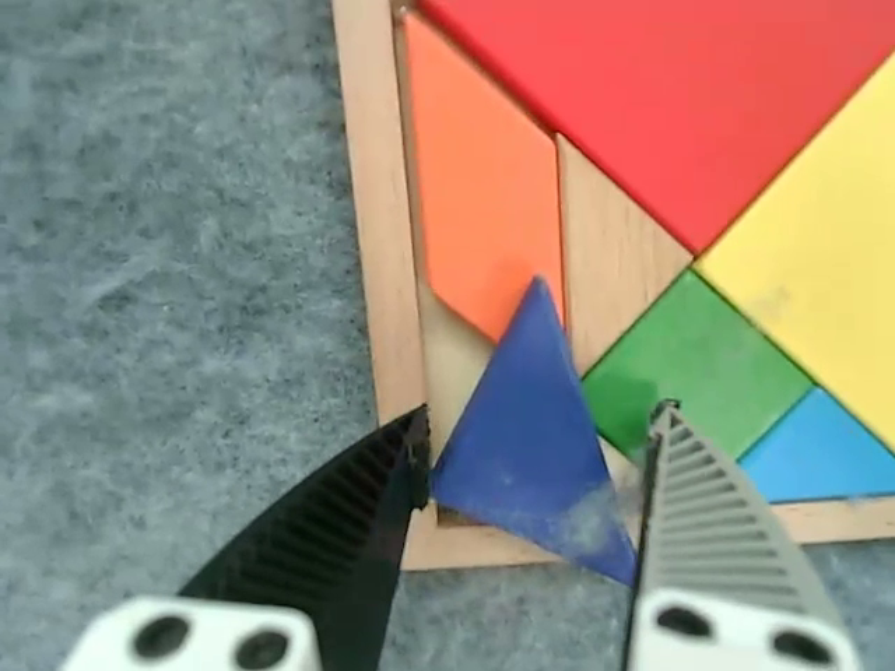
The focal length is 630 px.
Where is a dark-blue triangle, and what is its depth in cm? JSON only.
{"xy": [520, 467], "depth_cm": 11.8}
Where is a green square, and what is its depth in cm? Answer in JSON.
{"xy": [691, 350], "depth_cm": 12.1}
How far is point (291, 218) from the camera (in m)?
0.124
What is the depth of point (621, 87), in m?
0.112
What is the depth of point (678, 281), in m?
0.118
